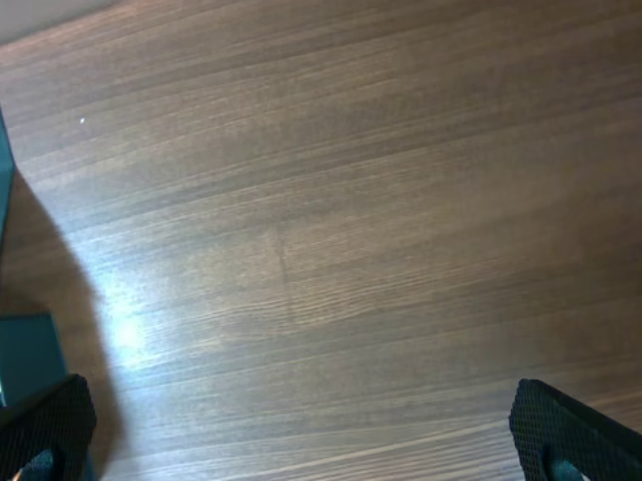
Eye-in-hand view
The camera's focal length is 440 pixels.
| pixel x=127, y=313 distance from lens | 43 cm. |
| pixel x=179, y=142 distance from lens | 44 cm. |
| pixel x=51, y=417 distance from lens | 8 cm. |
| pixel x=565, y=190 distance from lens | 40 cm. |
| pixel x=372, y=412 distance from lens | 40 cm. |
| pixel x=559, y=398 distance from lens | 8 cm. |
